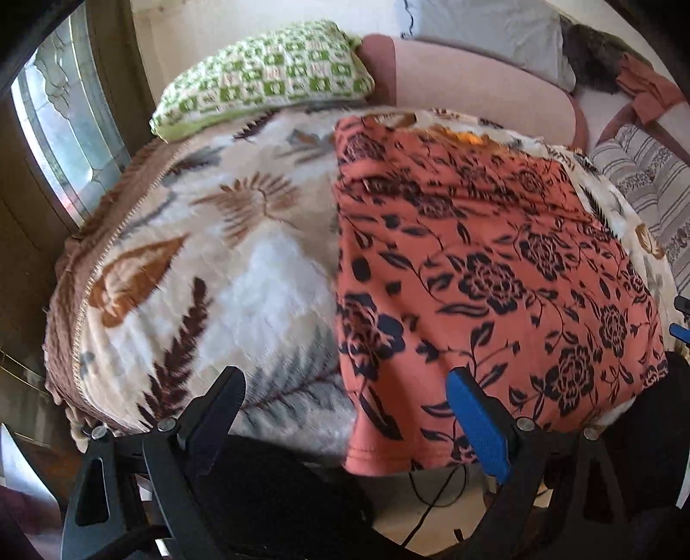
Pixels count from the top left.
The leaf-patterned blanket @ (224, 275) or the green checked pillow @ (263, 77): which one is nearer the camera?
The leaf-patterned blanket.
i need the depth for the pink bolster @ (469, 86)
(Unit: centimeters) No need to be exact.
49 cm.
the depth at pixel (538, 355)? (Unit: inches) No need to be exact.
7 in.
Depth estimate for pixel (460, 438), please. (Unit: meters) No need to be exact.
0.17 m.
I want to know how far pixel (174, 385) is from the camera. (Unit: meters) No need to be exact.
0.19 m.
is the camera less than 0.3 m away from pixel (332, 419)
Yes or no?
Yes.
